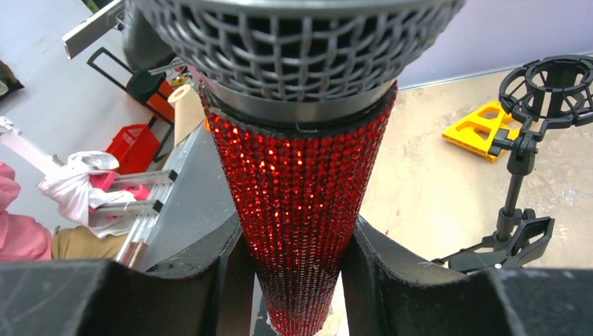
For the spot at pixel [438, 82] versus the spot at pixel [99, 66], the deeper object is the spot at pixel [99, 66].
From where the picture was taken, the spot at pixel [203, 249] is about 3.4 inches away.
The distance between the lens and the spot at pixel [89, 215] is 36.4 inches.
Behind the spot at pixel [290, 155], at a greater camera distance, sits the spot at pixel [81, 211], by 32.7 inches.
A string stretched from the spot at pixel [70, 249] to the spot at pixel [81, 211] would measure 6.5 inches.
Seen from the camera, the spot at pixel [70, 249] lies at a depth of 37.7 inches.
